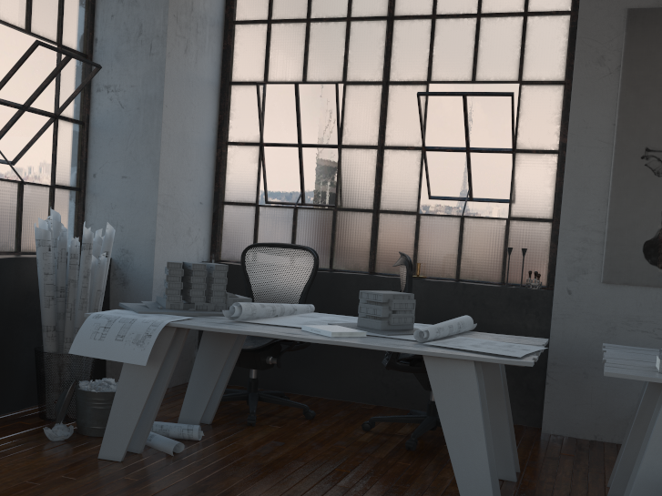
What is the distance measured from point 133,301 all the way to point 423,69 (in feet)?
8.38

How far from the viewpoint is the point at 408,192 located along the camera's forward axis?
5707 millimetres

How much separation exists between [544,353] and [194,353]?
2526mm

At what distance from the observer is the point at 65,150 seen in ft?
17.6

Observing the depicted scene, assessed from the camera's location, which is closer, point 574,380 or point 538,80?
point 574,380

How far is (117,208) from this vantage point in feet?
17.9

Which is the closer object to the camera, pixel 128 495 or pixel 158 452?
pixel 128 495

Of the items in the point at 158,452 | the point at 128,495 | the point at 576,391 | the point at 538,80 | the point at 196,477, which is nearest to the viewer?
the point at 128,495

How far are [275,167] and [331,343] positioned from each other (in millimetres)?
2920

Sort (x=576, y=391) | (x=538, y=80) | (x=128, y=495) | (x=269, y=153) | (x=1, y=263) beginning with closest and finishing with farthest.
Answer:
(x=128, y=495)
(x=1, y=263)
(x=576, y=391)
(x=538, y=80)
(x=269, y=153)

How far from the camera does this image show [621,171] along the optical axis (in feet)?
16.3

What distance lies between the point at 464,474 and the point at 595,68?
2.89 meters

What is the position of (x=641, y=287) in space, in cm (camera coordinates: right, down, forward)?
(187, 24, 492)

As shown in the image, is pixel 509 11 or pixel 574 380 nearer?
pixel 574 380

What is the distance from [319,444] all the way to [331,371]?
4.39 ft

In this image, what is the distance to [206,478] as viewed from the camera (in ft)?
11.9

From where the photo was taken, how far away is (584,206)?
504cm

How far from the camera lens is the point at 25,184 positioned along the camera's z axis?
495 centimetres

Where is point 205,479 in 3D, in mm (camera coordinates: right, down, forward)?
(-569, 1047, 3590)

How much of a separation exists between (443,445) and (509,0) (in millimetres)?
2981

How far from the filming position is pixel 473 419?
3.24 metres

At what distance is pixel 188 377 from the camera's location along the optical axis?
5.92 meters

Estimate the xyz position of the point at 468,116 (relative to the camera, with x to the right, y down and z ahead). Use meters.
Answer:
(0.90, -0.86, 5.39)
